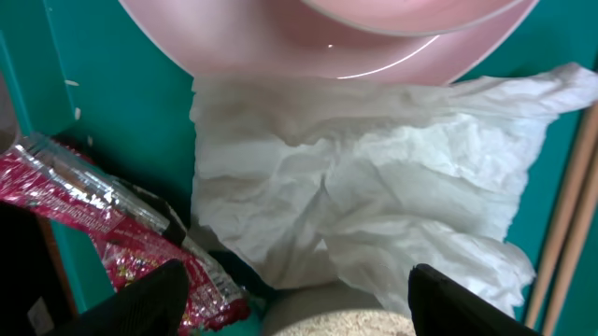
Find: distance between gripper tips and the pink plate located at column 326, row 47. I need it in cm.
10cm

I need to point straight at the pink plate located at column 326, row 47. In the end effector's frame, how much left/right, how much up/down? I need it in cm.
Right: 1cm / up: 6cm

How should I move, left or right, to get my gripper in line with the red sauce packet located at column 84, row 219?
Left

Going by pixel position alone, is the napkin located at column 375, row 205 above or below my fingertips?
Above

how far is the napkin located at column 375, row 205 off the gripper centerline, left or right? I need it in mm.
Right: 34mm

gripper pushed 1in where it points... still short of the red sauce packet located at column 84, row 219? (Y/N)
Y

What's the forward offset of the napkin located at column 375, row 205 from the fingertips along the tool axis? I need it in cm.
4cm

